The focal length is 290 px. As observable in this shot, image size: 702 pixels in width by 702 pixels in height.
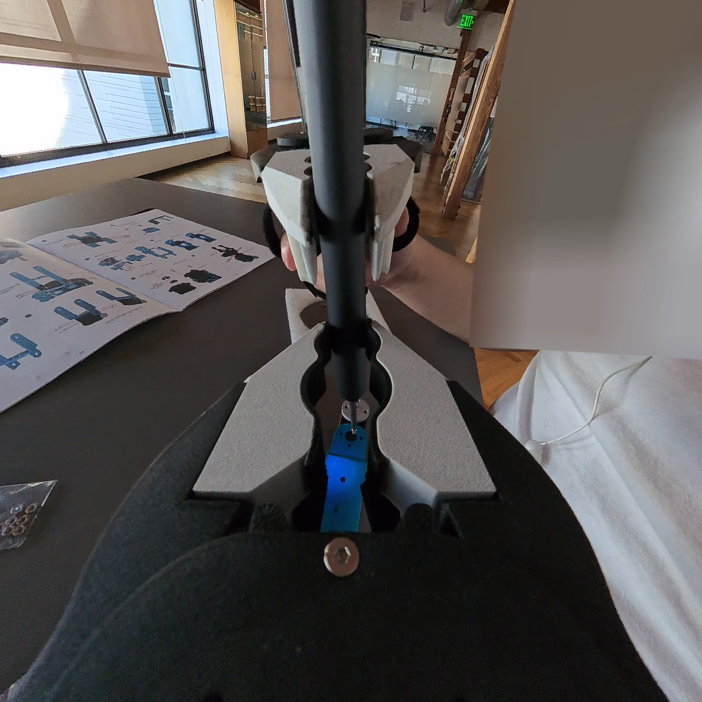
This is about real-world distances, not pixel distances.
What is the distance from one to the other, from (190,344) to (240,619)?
0.312 metres

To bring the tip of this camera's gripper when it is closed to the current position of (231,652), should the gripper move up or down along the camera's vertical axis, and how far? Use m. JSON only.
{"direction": "down", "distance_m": 0.056}

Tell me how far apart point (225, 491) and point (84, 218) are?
0.658 meters

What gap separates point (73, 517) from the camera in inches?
7.27

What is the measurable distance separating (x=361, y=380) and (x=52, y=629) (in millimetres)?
201

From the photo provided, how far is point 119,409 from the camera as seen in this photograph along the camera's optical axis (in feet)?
0.801

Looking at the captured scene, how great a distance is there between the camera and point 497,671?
0.039 meters

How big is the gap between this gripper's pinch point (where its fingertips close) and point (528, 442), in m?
0.163

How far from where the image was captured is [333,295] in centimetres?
11.8

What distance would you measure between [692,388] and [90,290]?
1.700ft

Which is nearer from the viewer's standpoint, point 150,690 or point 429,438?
point 150,690

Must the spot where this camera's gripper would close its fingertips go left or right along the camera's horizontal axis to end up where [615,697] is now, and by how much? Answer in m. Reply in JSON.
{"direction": "right", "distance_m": 0.034}

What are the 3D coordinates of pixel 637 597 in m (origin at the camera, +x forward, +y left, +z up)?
(0.148, -0.144, -0.124)

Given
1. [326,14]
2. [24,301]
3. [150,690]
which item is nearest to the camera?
[150,690]

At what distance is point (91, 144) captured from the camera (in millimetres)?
3396

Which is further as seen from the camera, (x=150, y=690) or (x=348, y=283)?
(x=348, y=283)

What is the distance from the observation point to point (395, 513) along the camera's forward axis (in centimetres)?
20.9

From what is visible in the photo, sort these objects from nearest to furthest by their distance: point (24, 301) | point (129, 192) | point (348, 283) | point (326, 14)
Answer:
point (326, 14) < point (348, 283) < point (24, 301) < point (129, 192)

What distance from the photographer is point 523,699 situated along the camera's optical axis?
3.7cm

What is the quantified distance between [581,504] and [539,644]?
19.1cm

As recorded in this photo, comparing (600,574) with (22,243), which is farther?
(22,243)

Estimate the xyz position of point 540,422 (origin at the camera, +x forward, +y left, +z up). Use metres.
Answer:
(0.230, -0.148, -0.056)

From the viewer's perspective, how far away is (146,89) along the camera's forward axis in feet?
12.752

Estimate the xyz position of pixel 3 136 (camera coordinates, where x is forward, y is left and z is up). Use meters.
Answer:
(2.684, 3.167, 1.957)

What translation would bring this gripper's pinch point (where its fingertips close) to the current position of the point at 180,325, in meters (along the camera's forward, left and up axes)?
(0.176, 0.190, 0.014)

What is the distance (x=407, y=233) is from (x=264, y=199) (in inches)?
167.40

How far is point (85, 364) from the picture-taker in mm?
273
